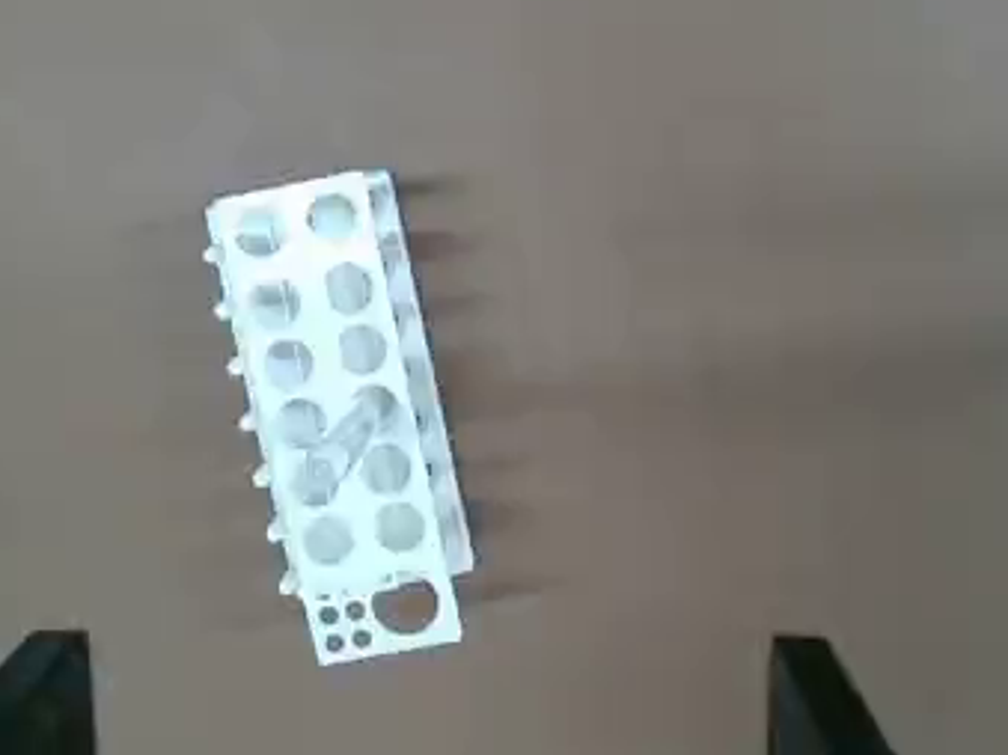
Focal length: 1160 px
the white rack estimated length:
9 in
